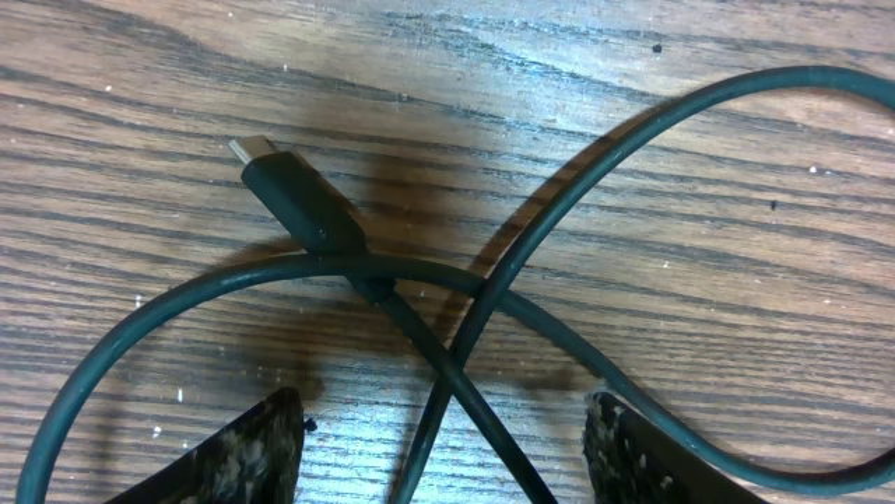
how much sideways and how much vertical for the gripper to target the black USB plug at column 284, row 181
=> Left: 3.1 cm, then up: 4.6 cm.
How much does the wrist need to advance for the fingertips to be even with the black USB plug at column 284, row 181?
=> About 1.5 cm.
